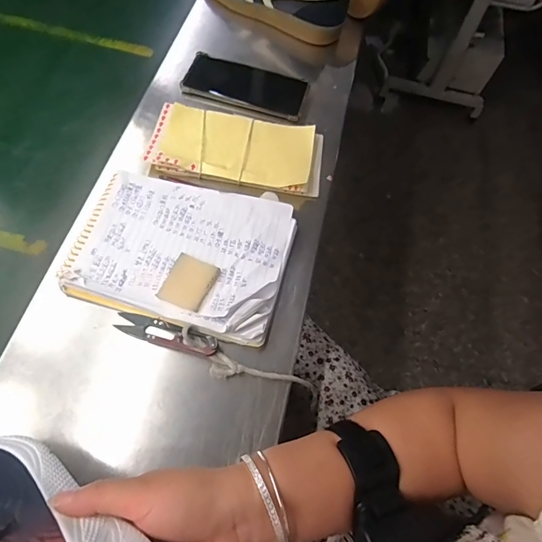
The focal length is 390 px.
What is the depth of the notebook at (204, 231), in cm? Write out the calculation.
Edges: (84, 224), (281, 281)
True size ≈ 21.9 cm
Apparent size = √((281 - 84)² + (281 - 224)²) = 205 px
Distance = focal length × true size / apparent size = 390 × 21.9 / 205 = 41.7 cm
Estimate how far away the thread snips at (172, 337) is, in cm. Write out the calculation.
Edges: (115, 325), (215, 353)
True size ≈ 10.0 cm
Apparent size = √((215 - 115)² + (353 - 325)²) = 104 px
Distance = focal length × true size / apparent size = 390 × 10.0 / 104 = 37.5 cm
